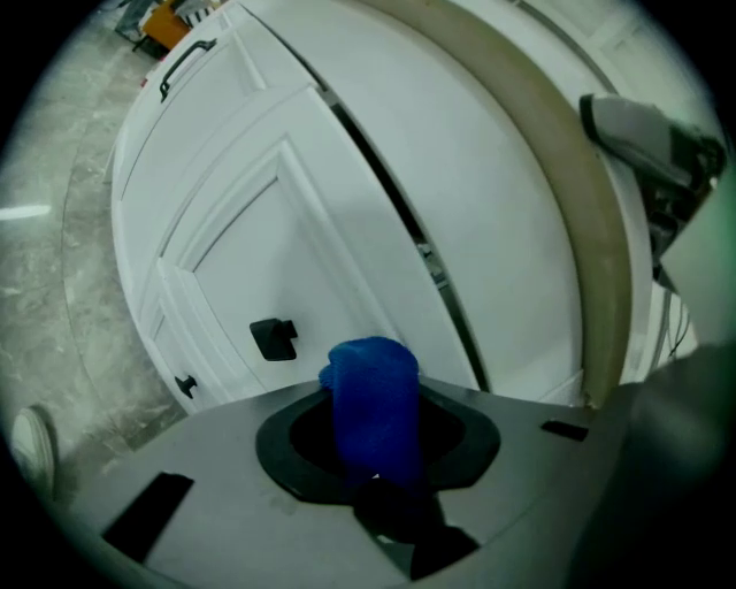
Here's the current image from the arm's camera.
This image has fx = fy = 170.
Query: Given the surface at (x=258, y=377) and the panelled door seen at (x=344, y=206), return the one closer to the camera.
Result: the panelled door seen at (x=344, y=206)
Query: distance from camera to the surface at (x=527, y=371)?
Result: roughly 10.3 cm
Query: What is the distance between the camera and the knob seen at (x=273, y=338)?
Result: roughly 10.2 cm
Query: Note to self: check how much farther the surface at (x=437, y=306) is from the camera than the blue cloth seen at (x=375, y=403).
Result: roughly 2.8 cm
Query: The surface at (x=446, y=399) — depth?
Result: roughly 7.0 cm
Query: Depth of the surface at (x=504, y=333) from the viewer?
Result: roughly 9.8 cm
Query: If you stretched a string from the panelled door seen at (x=344, y=206) straight to the knob seen at (x=273, y=338), how long would it be?
Result: roughly 9.2 cm
Query: What's the z-distance of the surface at (x=520, y=319) from the camera?
Result: roughly 9.4 cm
